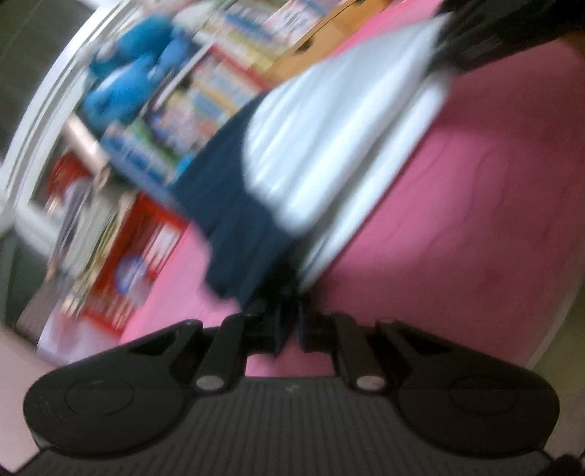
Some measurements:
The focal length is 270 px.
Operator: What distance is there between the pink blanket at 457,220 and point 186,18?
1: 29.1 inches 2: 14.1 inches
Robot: 1
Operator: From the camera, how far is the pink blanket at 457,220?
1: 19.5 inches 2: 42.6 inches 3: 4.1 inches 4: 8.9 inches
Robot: 3
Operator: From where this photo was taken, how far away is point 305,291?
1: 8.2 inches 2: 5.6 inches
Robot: 2
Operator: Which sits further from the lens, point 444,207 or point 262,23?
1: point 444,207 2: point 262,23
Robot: 2
